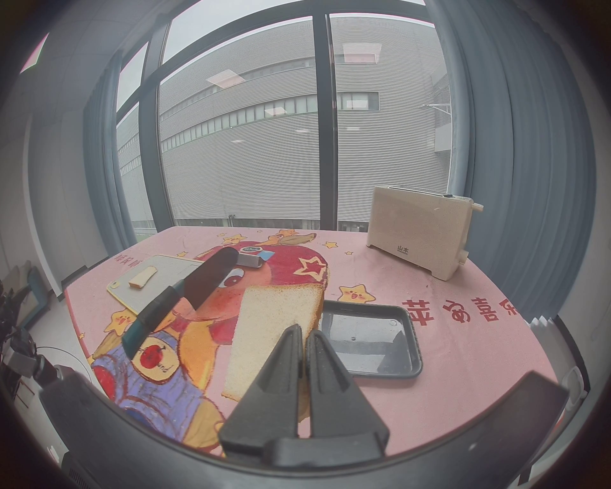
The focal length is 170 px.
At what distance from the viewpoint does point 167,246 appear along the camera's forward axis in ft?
1.595

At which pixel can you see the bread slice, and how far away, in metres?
(274, 330), 0.091 metres

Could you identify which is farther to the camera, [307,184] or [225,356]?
[307,184]

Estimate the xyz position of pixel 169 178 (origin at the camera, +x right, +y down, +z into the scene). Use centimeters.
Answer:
(-118.3, -58.3, 114.4)

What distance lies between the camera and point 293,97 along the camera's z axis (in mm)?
707

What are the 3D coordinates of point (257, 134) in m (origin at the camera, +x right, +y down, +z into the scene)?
(-0.273, -0.651, 0.841)

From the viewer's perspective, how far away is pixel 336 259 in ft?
1.228

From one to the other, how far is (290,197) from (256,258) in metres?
0.699

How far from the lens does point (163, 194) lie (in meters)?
1.169

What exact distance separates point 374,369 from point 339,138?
891 mm

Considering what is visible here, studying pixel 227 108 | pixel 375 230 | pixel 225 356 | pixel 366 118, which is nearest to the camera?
pixel 225 356

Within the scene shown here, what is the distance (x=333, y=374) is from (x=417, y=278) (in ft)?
1.033

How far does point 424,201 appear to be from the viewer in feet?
0.898

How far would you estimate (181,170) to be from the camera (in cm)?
107.1

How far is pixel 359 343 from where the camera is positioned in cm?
18.1

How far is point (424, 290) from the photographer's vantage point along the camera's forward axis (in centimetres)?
25.5

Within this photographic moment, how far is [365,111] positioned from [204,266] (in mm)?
922

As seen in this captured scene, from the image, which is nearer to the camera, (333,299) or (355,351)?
(355,351)
